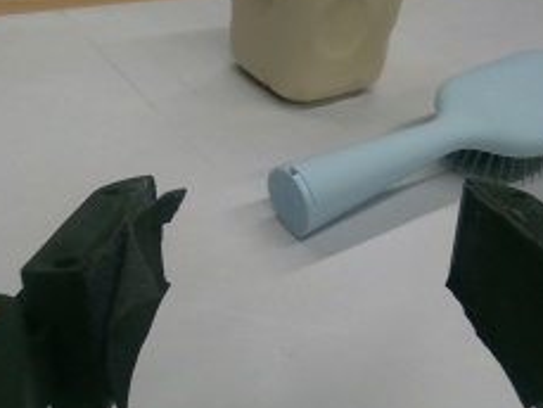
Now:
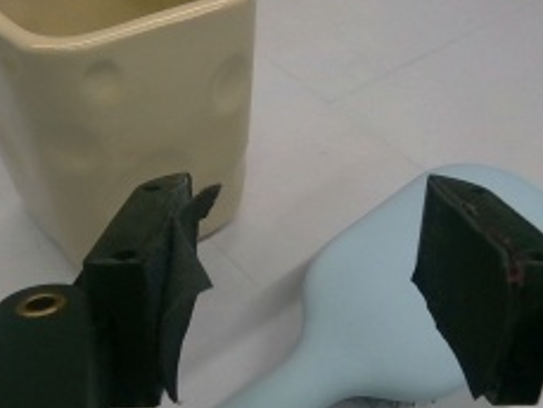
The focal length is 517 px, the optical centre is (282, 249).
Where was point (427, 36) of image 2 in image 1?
[507, 21]
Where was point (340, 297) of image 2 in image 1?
[463, 94]
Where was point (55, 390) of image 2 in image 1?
on the gripper
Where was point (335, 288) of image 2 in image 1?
[460, 90]
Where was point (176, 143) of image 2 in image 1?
out of view
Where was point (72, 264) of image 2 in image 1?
[266, 95]
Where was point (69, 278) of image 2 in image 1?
[265, 101]
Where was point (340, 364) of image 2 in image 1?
[466, 122]
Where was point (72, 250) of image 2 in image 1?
[277, 72]
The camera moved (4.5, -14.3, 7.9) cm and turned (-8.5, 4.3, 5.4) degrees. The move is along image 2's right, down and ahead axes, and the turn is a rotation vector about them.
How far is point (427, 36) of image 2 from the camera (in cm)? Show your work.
Same point in image 1: (507, 21)
Lens distortion: small
Without the rotation = (507, 21) rotated by (8.5, -4.3, -5.4) degrees = (452, -89)
Shift in y = -89 − 36 = -125 px
Pixels from centre = -89 − 249 = -338 px
Depth = (focal length × move down − pixels from centre × move ahead) / shift = (517 × (-14.3) − (-338) × 7.9) / (-125) = (-7393.1 − (-2670.2)) / (-125) = -4722.9 / (-125) = 37.8 cm
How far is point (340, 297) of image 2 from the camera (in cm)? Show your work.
Same point in image 1: (463, 94)
Lens distortion: small
Without the rotation = (463, 94) rotated by (8.5, -4.3, -5.4) degrees = (410, -5)
Shift in y = -5 − 297 = -302 px
Pixels from centre = -5 − 249 = -254 px
Depth = (focal length × move down − pixels from centre × move ahead) / shift = (517 × (-14.3) − (-254) × 7.9) / (-302) = (-7393.1 − (-2006.6)) / (-302) = -5386.5 / (-302) = 17.8 cm
